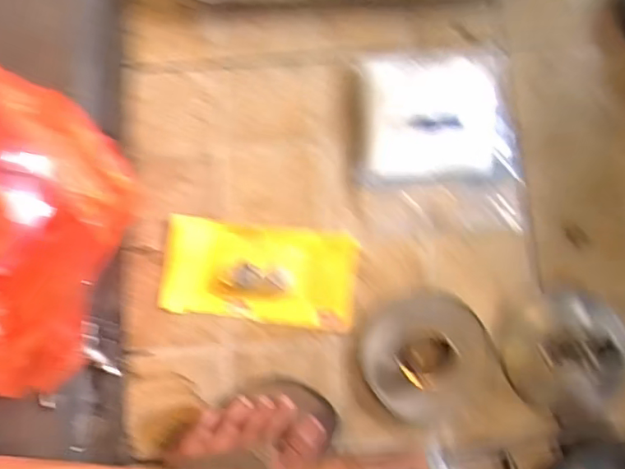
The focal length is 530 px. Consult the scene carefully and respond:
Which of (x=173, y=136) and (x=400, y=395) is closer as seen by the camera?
(x=400, y=395)

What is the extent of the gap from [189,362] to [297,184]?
204 millimetres

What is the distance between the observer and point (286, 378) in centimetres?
49.4

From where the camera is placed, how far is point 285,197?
0.541m

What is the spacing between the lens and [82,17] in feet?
1.873

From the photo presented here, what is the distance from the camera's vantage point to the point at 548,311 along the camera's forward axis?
19.76 inches

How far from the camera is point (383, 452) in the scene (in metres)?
0.381

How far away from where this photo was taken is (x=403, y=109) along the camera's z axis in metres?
0.521

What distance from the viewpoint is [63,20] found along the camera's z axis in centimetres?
56.7

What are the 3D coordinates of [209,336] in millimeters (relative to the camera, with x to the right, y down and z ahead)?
(-100, 99, 510)

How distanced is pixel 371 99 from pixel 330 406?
11.85 inches

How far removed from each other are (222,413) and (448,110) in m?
0.354

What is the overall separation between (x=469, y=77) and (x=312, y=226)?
8.44 inches

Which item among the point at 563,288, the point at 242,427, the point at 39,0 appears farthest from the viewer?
the point at 39,0

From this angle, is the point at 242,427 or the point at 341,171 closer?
the point at 242,427

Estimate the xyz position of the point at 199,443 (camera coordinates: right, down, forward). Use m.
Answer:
(-0.098, 0.181, 0.456)

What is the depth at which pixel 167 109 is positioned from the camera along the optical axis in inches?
22.04

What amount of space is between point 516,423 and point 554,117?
1.005 ft

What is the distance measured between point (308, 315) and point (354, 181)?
141 millimetres

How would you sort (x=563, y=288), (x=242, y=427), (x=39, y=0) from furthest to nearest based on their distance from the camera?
(x=39, y=0) → (x=563, y=288) → (x=242, y=427)

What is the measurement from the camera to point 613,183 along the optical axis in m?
0.524

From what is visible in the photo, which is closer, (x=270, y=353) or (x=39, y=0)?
(x=270, y=353)

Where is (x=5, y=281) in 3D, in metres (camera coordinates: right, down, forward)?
(-0.272, 0.042, 0.467)
